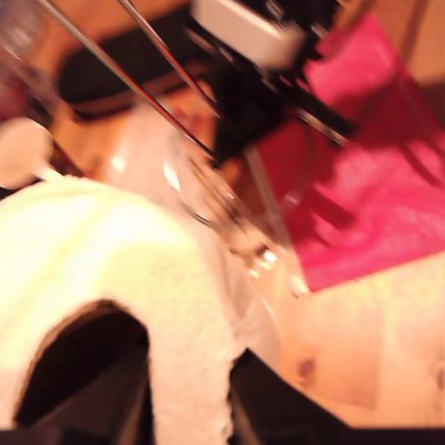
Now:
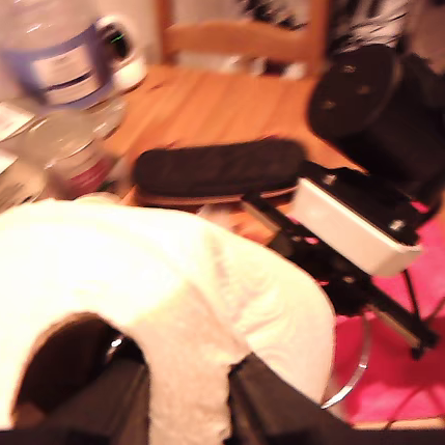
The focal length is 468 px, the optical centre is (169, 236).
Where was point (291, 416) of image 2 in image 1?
on the gripper
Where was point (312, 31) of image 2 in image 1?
out of view
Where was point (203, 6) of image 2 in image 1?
out of view
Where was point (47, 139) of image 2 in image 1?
out of view
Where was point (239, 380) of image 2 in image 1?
on the gripper
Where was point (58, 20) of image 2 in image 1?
out of view
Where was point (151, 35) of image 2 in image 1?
out of view
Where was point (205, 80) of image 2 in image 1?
out of view
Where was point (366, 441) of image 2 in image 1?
on the gripper
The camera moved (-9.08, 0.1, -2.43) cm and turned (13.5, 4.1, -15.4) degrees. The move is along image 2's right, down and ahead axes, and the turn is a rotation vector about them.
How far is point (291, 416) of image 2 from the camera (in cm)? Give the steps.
Same point in image 1: it moves with the camera, so can't triangulate
Depth ~ 8.3 cm
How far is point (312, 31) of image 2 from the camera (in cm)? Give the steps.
Same point in image 1: out of view, so can't triangulate
Depth ~ 80.5 cm
